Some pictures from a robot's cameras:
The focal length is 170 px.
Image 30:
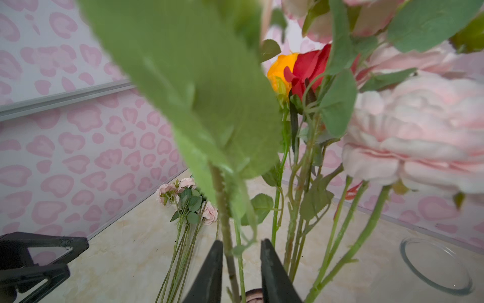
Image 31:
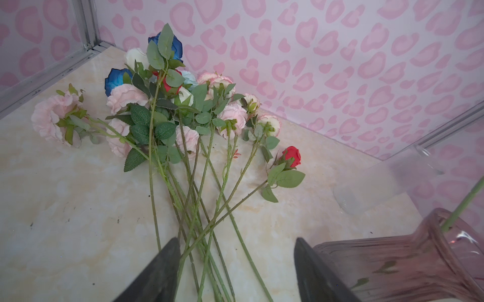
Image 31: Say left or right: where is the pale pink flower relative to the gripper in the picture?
left
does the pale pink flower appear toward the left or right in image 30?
right
